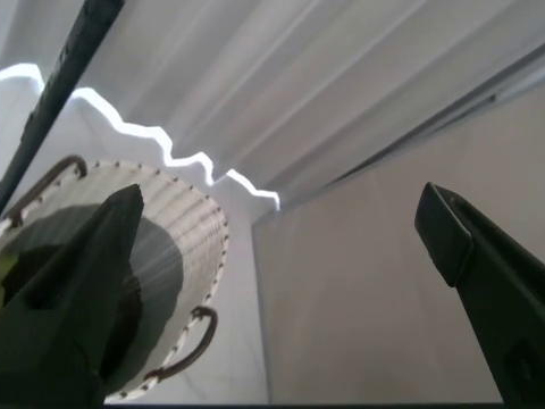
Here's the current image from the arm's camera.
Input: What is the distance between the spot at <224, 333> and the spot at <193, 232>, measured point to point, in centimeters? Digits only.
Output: 53.2
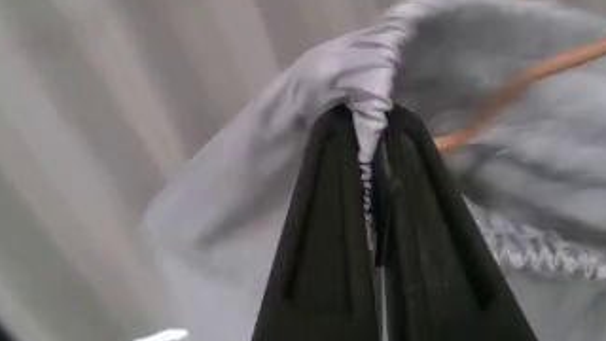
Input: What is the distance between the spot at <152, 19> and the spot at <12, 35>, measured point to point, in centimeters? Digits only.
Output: 21.7
